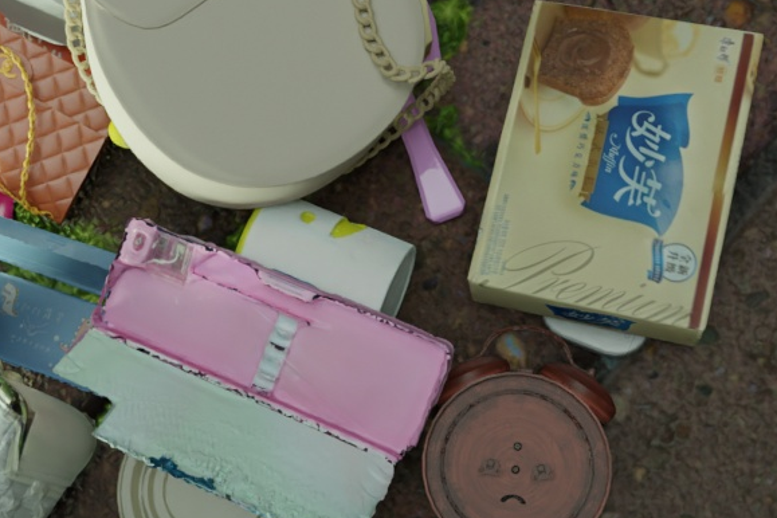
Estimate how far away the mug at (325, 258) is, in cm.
84.6
